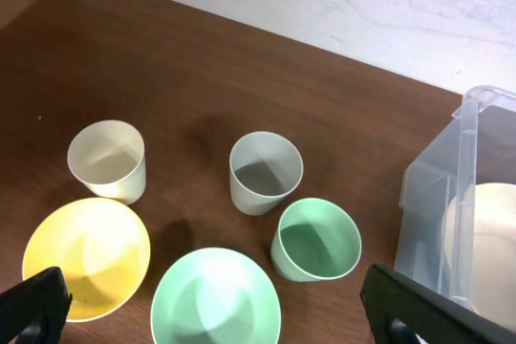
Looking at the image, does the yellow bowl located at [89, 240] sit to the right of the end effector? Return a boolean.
false
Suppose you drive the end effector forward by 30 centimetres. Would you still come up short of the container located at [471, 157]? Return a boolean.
false
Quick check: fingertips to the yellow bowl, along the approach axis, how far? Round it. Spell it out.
twenty-one centimetres
